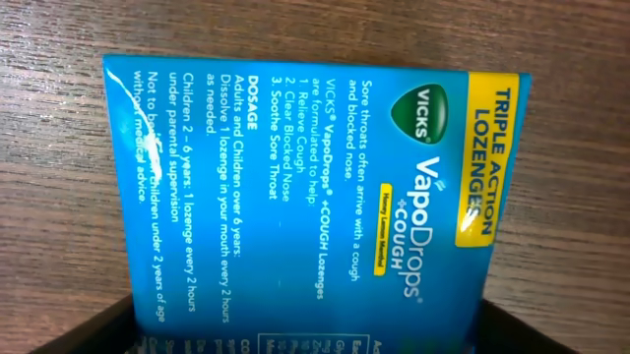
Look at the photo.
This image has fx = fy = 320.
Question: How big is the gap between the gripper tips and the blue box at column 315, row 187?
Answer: About 47 millimetres from the blue box at column 315, row 187.

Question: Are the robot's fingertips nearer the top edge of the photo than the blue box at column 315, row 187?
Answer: No.

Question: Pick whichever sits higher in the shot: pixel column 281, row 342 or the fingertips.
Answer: In the shot, the fingertips appear higher than pixel column 281, row 342.

